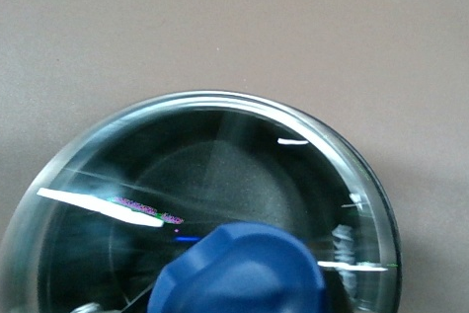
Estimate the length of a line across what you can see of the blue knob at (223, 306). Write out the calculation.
Physical size ≈ 5.9 cm
Endpoints: (147, 306), (324, 306)
Size in the image = 324 - 147 = 177 px
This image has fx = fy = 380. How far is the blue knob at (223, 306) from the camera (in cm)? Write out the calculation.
Depth = focal length · physical size / size in the image = 380 · 5.9 / 177 = 12.7 cm
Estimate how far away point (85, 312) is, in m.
0.187
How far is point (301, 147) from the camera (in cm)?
21.3
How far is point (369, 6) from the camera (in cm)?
29.1
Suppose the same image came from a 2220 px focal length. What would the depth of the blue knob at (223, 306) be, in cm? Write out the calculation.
Depth = focal length · physical size / size in the image = 2220 · 5.9 / 177 = 74.0 cm
